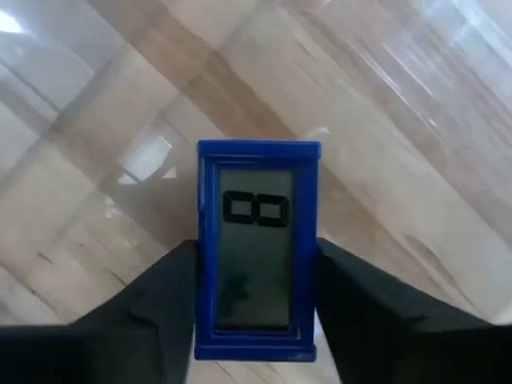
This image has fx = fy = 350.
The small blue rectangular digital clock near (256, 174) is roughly 3.2 centimetres across.
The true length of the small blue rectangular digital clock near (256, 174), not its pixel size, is 6.0 centimetres.
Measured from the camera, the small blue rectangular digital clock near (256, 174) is 9.8 centimetres away.
